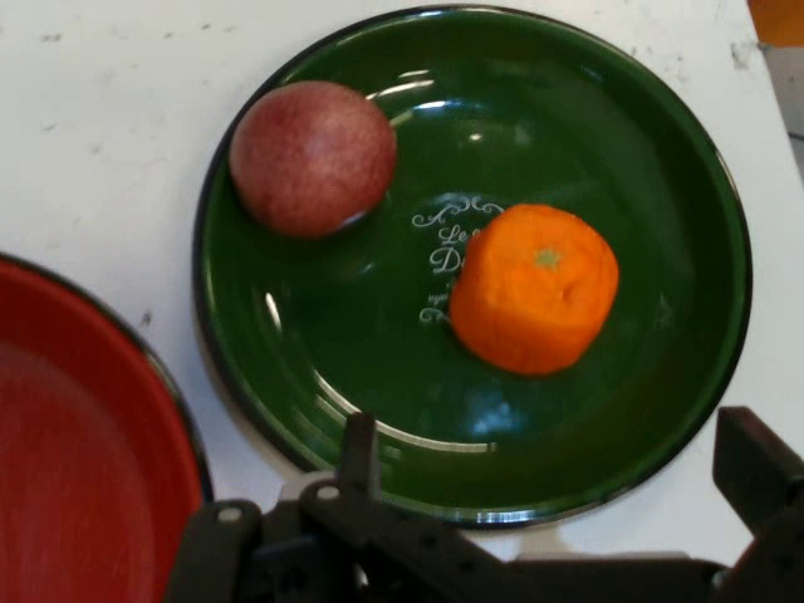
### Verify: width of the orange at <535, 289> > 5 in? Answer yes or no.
no

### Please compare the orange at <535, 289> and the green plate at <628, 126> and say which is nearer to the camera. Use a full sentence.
In the comparison between the orange at <535, 289> and the green plate at <628, 126>, the closer to the camera is the orange.

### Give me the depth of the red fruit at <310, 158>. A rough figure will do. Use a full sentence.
From the viewpoint of this photo, the red fruit at <310, 158> is 29 cm away.

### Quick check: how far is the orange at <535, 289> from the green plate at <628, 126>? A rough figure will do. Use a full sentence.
Taking depth into account, the orange at <535, 289> and the green plate at <628, 126> are 11 cm apart.

